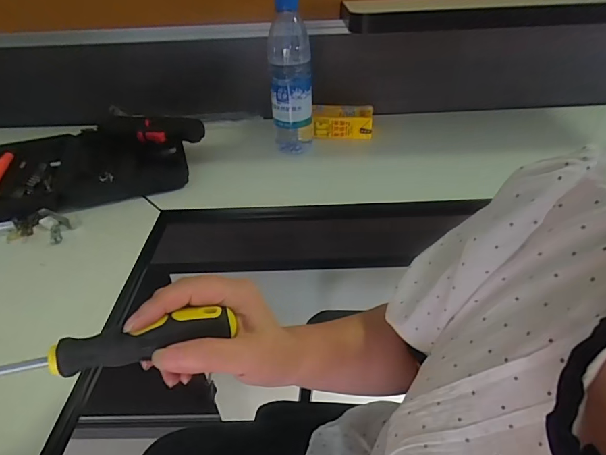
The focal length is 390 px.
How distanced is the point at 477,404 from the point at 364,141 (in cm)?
48.8

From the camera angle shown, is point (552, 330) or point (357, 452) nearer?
point (552, 330)

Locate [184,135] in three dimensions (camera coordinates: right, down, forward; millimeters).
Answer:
(-177, -138, 580)

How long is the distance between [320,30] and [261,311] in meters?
0.54

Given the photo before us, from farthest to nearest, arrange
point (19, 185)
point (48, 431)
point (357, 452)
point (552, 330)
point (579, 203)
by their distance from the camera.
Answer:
1. point (19, 185)
2. point (357, 452)
3. point (48, 431)
4. point (579, 203)
5. point (552, 330)

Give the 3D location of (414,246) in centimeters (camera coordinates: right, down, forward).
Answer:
(17.0, 2.9, 59.3)

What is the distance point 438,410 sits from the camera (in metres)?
0.25

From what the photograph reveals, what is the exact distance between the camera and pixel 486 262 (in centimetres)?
26.0

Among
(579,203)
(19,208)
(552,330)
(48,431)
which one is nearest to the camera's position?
(552,330)

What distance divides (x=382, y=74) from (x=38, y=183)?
54.9 cm

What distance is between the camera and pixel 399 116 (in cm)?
73.0

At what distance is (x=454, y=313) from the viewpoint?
28.9 centimetres

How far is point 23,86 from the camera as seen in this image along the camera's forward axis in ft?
2.33

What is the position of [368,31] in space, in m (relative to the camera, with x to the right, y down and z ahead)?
(0.087, -0.262, 0.517)

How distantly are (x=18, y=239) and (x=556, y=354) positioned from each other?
55.3 centimetres

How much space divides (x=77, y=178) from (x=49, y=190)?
0.04m

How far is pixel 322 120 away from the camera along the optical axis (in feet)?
2.12

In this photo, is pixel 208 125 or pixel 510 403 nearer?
pixel 510 403

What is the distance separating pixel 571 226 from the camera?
226mm

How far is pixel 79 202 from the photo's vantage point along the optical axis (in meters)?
0.52

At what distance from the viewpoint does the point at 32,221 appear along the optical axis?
0.50m

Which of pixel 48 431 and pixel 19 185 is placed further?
pixel 19 185

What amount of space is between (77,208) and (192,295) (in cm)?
36.6
